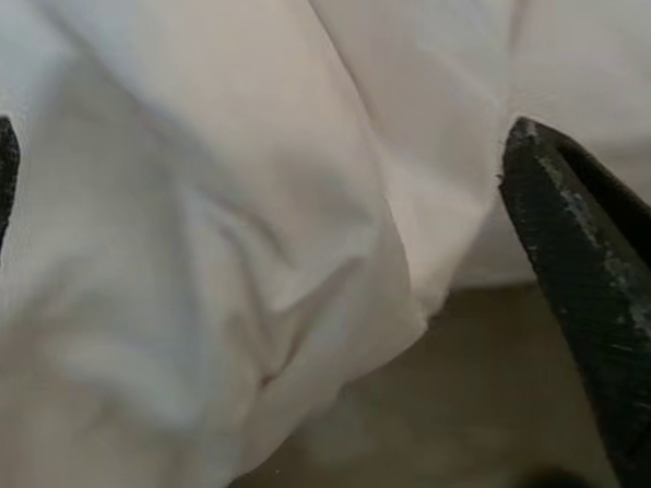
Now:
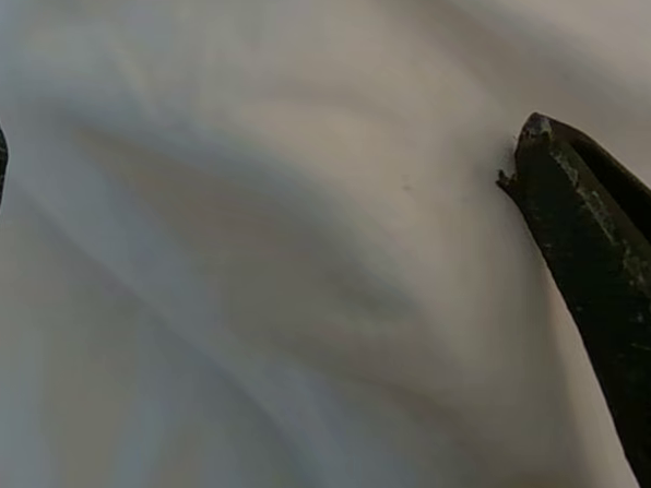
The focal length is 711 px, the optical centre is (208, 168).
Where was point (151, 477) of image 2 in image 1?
out of view
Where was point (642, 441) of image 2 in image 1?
on the gripper
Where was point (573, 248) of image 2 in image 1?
on the gripper
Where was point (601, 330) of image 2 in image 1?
on the gripper
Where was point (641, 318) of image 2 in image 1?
on the gripper
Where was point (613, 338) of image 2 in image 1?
on the gripper
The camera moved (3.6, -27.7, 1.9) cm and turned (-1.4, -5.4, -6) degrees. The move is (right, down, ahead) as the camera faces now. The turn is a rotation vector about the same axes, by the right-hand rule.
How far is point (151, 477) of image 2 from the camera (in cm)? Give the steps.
Same point in image 1: out of view, so can't triangulate
Depth ≈ 18.7 cm
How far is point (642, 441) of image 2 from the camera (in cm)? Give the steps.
Same point in image 1: it moves with the camera, so can't triangulate
Depth ≈ 8.5 cm
